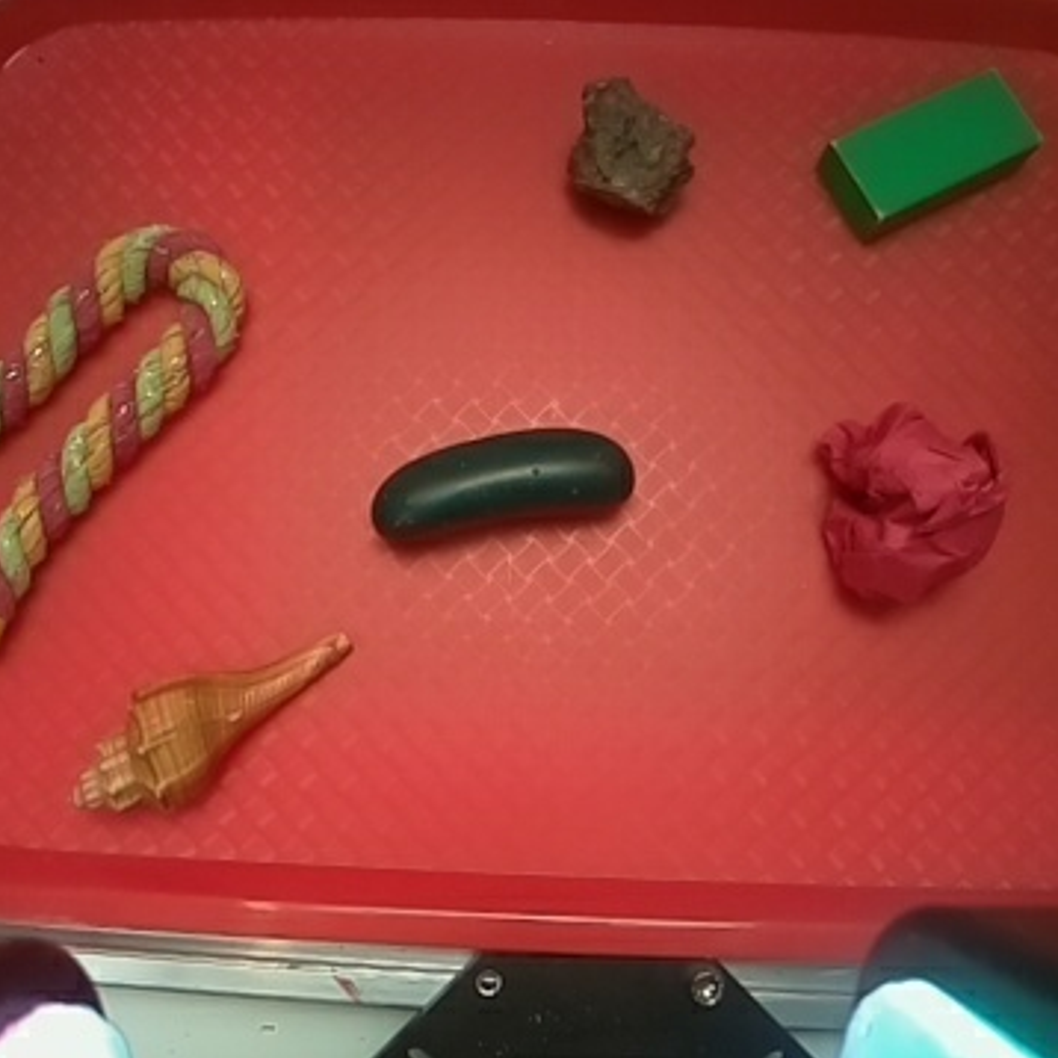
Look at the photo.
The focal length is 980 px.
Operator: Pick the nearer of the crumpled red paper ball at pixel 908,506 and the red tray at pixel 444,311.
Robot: Going with the crumpled red paper ball.
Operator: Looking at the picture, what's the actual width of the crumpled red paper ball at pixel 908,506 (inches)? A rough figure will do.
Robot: Around 2in, I'd say.
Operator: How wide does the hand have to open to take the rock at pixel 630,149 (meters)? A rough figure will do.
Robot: Best guess: 0.03m.
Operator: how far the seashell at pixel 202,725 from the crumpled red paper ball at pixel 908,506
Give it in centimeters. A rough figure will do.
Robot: I'd say 20cm.
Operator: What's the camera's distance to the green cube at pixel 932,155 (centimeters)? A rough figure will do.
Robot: It's 28cm away.
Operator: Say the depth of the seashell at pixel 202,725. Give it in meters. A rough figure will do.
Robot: I'd say 0.27m.
